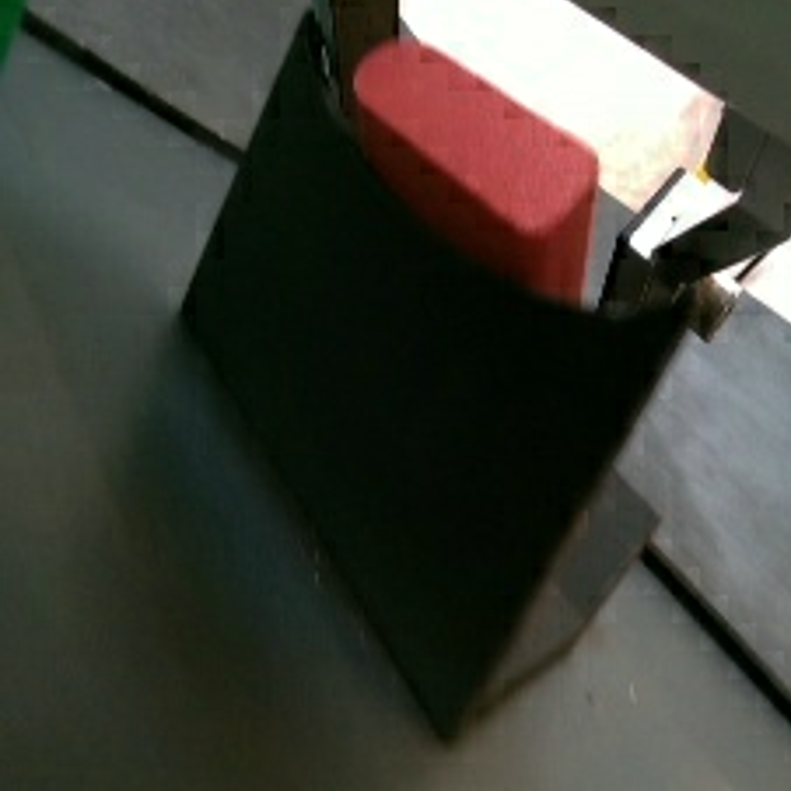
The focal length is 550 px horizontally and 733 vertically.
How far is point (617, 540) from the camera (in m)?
0.18
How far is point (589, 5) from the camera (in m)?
0.07
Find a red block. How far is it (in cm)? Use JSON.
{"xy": [505, 187], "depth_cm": 10.9}
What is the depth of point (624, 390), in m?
0.09
